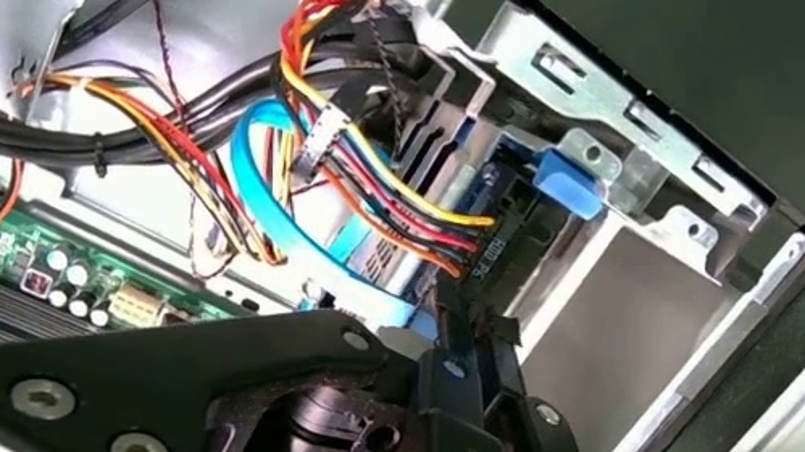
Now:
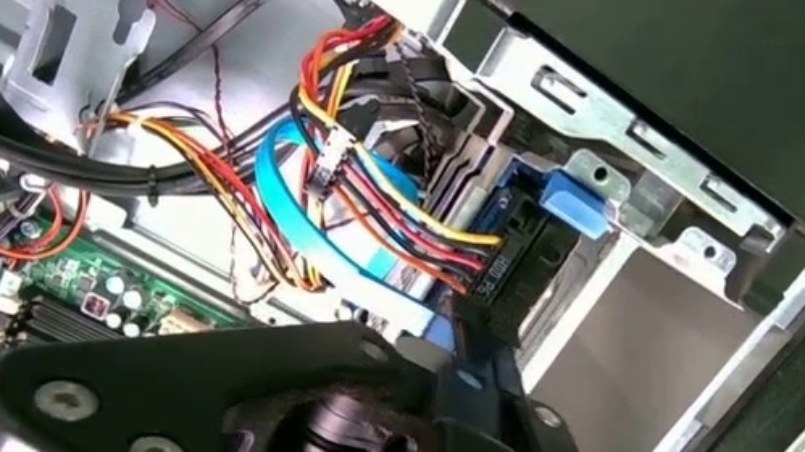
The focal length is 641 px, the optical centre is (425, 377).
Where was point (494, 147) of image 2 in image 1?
[474, 120]
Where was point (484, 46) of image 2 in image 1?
[485, 21]
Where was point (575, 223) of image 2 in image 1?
[569, 205]
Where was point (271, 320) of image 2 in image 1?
[228, 293]
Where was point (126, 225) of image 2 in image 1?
[65, 194]
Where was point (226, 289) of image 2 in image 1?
[181, 263]
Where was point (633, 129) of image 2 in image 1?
[630, 110]
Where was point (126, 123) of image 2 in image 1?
[67, 85]
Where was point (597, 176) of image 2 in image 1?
[590, 155]
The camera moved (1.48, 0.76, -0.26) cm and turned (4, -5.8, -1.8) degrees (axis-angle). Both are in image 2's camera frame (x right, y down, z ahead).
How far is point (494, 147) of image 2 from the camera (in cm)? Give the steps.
Match in image 1: (474, 120)
Lens distortion: small
Without the rotation = (474, 120) rotated by (-4, 5.8, 1.8) degrees = (545, 170)
Disparity in x = 545 - 494 = 51 px
Pixels from centre = 545 - 425 = 120 px
Depth = (focal length × move right - pixels from centre × move ahead) / disparity = (641 × 1.48 - 120 × (-0.26)) / 51 = (948.68 - (-31.2)) / 51 = 979.88 / 51 = 19.2 cm
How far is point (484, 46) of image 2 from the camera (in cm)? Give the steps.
Match in image 1: (485, 21)
Lens distortion: small
Without the rotation = (485, 21) rotated by (-4, 5.8, 1.8) degrees = (558, 76)
Disparity in x = 558 - 484 = 74 px
Pixels from centre = 558 - 425 = 133 px
Depth = (focal length × move right - pixels from centre × move ahead) / disparity = (641 × 1.48 - 133 × (-0.26)) / 74 = (948.68 - (-34.58)) / 74 = 983.26 / 74 = 13.3 cm
